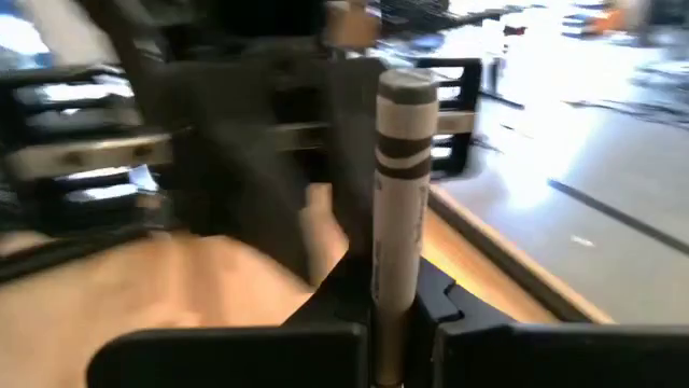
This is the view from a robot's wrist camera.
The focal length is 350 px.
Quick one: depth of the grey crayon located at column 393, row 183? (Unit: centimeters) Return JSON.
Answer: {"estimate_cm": 6.3}
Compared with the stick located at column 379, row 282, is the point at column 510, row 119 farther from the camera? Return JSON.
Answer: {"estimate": true}
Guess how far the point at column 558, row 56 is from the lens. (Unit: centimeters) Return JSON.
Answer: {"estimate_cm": 357.5}
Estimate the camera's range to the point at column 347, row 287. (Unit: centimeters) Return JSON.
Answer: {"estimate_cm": 7.3}
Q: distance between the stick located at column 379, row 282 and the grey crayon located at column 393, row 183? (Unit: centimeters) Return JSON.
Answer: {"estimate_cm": 2.2}
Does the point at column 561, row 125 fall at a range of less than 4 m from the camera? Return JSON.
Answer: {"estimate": true}
